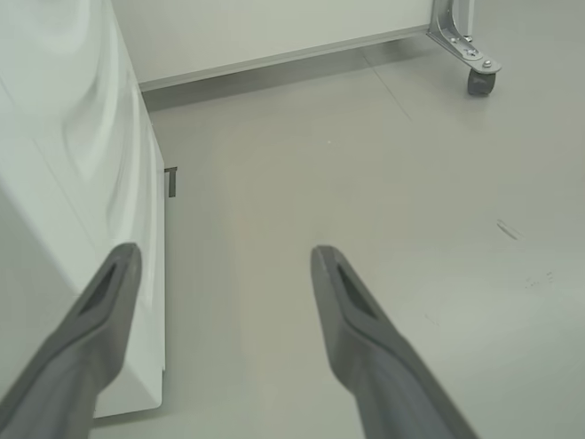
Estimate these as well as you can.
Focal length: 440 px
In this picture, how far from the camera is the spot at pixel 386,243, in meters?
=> 0.61 meters from the camera.
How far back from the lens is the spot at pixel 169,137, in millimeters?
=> Maybe 822 millimeters.
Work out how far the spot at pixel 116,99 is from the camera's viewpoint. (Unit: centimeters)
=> The camera is 46 centimeters from the spot at pixel 116,99.
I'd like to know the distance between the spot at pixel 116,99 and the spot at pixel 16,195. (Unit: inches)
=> Somewhere around 11 inches.
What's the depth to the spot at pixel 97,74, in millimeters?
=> The depth is 410 millimeters.
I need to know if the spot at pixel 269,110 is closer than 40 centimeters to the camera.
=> No
